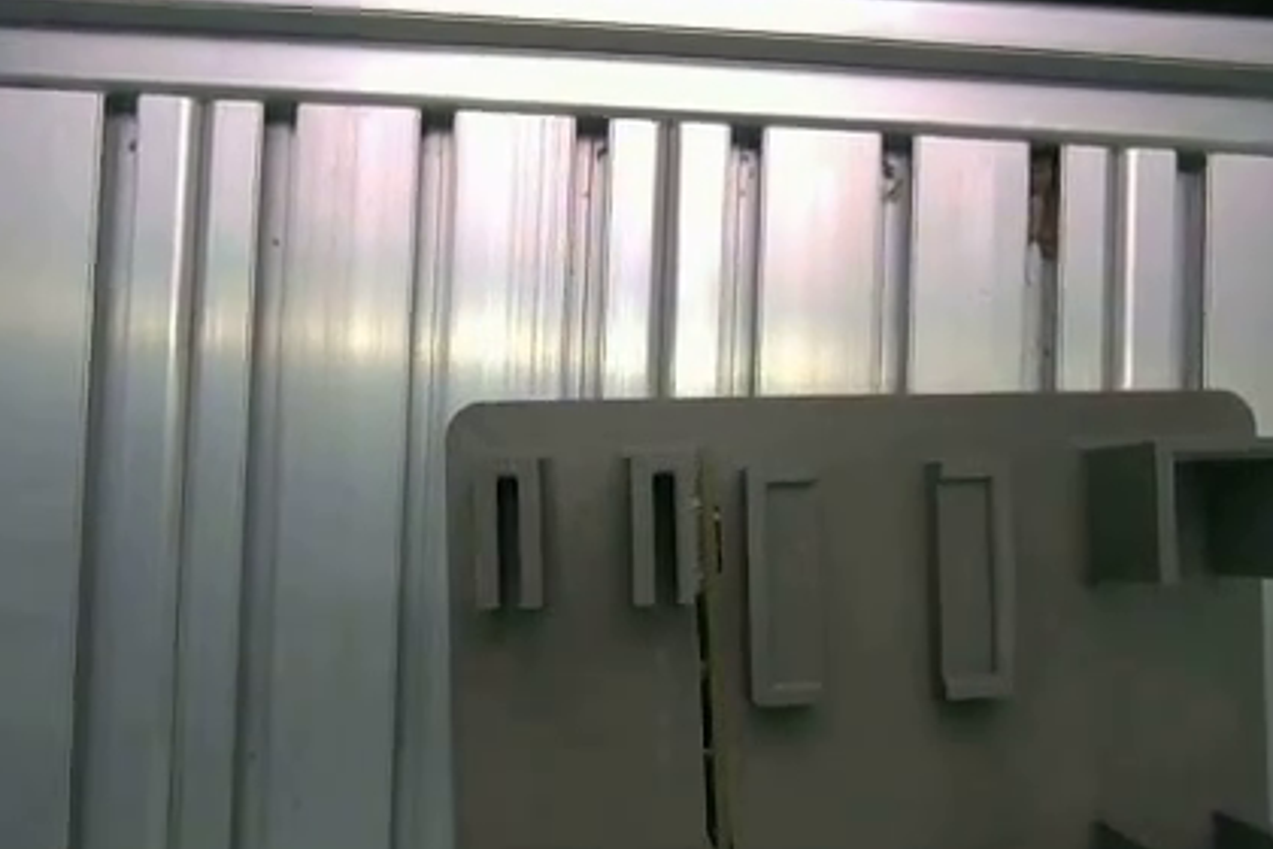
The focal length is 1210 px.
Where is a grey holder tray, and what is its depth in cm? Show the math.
Position in the image: (992, 610)
Edge pixels: (456, 753), (1265, 739)
Size in pixels = sqrt((1265 - 456)**2 + (753 - 739)**2) = 809 px
True size ~ 20.4 cm
Depth = focal length * true size / size in pixels = 1210 * 20.4 / 809 = 30.5 cm
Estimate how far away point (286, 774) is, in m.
0.30
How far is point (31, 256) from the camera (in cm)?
30.0
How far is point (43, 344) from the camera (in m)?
0.30
